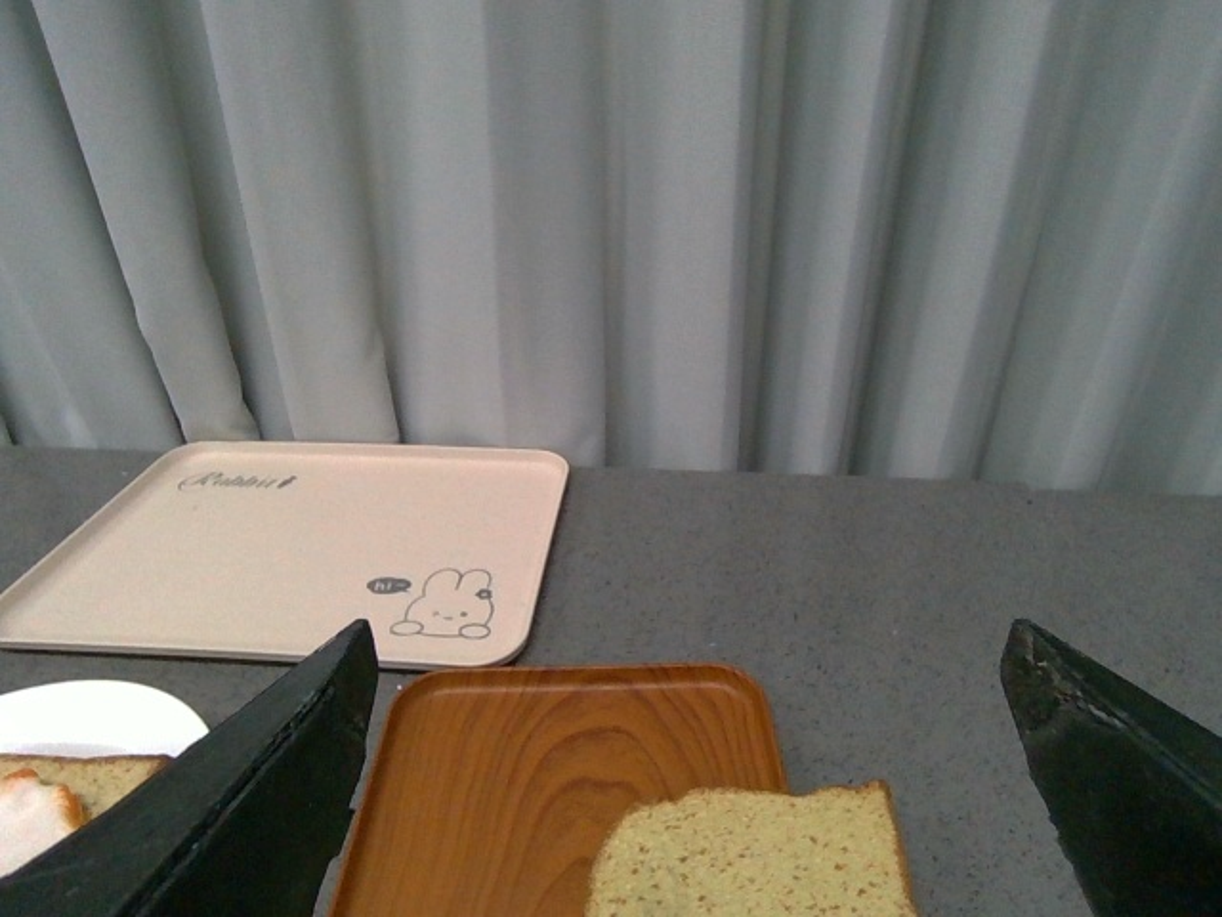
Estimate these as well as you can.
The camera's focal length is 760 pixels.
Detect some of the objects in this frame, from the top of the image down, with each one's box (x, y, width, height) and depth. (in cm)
- gray curtain: [0, 0, 1222, 493], 59.3 cm
- brown wooden tray: [332, 665, 455, 252], 40.3 cm
- white plate: [0, 680, 208, 77], 42.4 cm
- bread slice: [0, 755, 172, 63], 34.7 cm
- bread slice: [586, 781, 330, 136], 34.0 cm

